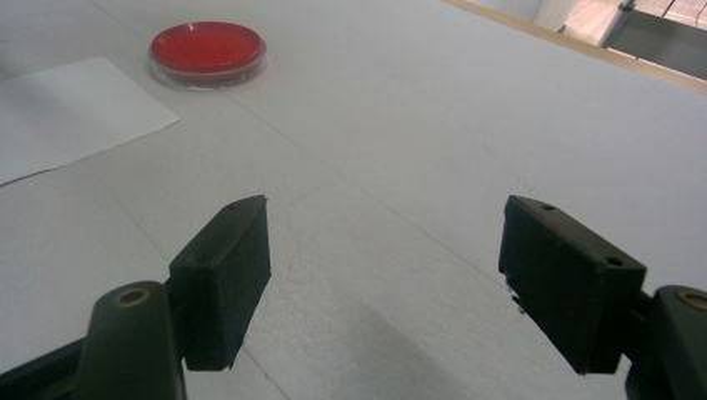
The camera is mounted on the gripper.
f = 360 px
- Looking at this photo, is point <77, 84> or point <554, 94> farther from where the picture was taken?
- point <554, 94>
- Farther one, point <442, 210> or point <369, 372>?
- point <442, 210>
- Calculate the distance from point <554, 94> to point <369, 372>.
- 259 millimetres
